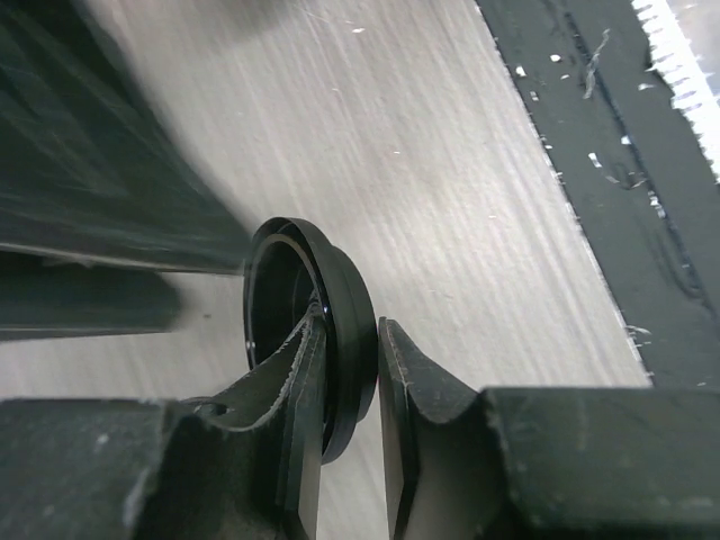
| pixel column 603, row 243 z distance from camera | 34.1 cm |
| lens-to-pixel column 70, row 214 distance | 7.1 cm |
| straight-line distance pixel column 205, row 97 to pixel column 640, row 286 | 39.1 cm |
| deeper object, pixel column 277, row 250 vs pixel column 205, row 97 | pixel column 205, row 97 |
